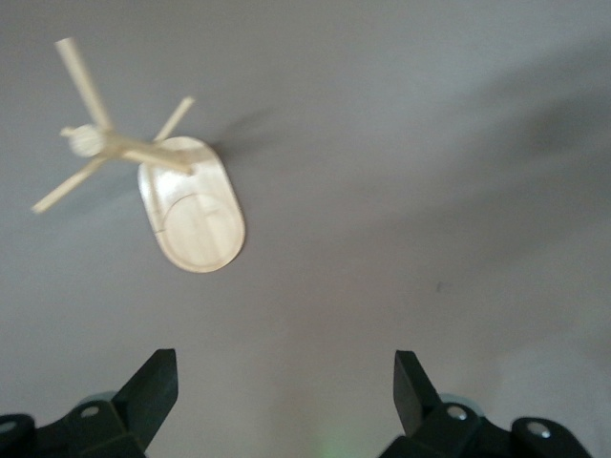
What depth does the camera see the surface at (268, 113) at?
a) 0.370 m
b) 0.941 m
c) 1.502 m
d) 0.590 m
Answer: d)
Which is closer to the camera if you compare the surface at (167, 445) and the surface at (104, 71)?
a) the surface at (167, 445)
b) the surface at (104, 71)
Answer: b)
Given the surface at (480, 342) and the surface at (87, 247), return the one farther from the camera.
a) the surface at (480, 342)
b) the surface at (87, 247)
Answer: a)
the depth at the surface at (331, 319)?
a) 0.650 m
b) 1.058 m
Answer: a)
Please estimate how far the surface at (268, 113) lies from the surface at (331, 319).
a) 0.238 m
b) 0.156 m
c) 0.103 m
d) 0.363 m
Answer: d)
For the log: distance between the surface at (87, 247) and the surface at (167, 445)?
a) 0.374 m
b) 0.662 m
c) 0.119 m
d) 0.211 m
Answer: a)
